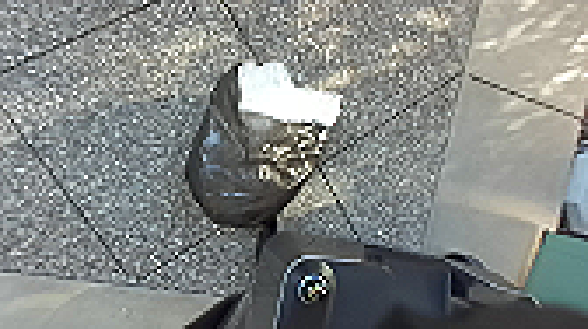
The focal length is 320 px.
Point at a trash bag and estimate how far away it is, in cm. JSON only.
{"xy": [267, 120], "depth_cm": 68.1}
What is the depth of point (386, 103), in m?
1.026
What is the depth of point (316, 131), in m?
0.709
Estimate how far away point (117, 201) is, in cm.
79.0
